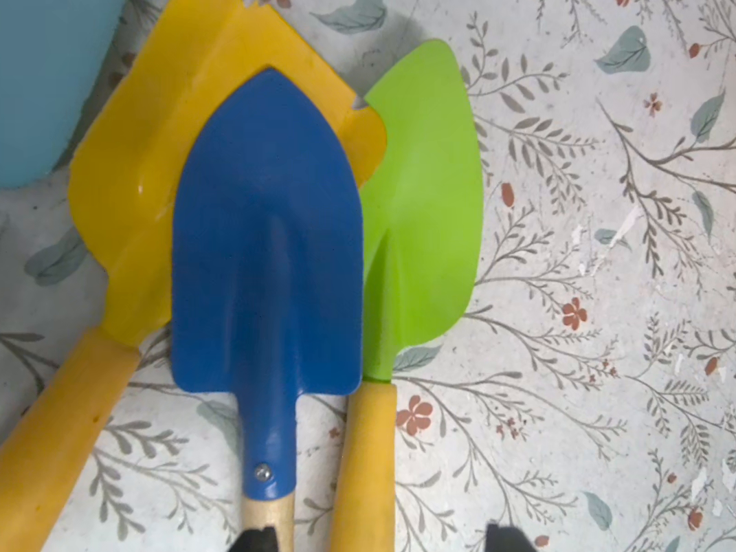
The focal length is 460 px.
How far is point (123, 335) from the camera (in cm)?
13.8
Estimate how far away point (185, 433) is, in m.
0.153
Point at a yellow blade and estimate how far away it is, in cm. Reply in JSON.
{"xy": [221, 36], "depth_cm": 12.6}
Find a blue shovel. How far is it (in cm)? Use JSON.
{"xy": [267, 205], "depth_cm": 13.5}
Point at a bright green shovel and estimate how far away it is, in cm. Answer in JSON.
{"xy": [423, 211], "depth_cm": 16.4}
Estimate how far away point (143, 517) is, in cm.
15.0
